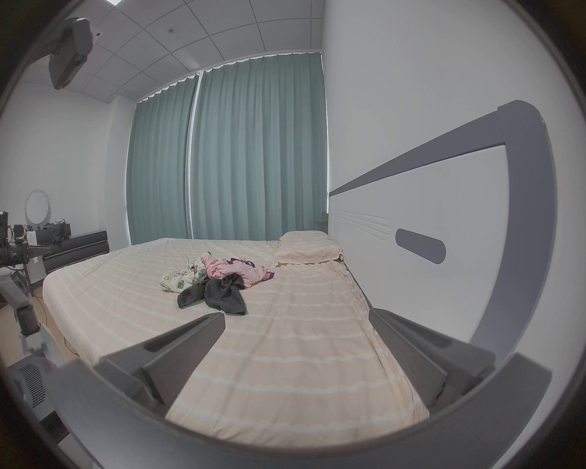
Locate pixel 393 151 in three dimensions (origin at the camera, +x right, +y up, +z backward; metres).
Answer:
(0.258, 0.211, -0.331)

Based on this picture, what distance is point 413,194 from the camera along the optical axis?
0.869 feet

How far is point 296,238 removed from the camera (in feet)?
3.907

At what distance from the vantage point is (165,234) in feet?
6.694

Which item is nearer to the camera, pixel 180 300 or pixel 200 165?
pixel 180 300

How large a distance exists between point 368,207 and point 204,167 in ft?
6.760

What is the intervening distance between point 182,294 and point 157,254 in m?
0.833

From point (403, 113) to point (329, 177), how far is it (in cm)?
137.5

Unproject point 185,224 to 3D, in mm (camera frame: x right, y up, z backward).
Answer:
(-1493, 139, -1957)

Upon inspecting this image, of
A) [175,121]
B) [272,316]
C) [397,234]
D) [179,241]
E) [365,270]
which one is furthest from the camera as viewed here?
[175,121]

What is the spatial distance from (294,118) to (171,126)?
1853 millimetres

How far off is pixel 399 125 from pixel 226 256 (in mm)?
1129

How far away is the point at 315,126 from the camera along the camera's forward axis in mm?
1622

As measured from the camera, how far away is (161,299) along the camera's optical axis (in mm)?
489

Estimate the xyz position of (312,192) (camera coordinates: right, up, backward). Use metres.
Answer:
(0.231, 0.483, -1.797)

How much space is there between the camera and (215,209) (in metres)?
1.896

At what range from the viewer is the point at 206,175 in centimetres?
182.0

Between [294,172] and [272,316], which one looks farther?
[294,172]

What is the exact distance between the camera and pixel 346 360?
0.290 m

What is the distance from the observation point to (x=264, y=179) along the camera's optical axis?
1.786 m

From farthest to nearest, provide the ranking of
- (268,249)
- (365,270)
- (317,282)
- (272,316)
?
(268,249) > (317,282) > (365,270) > (272,316)

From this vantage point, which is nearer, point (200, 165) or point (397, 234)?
point (397, 234)

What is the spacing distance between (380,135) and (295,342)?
63.3cm
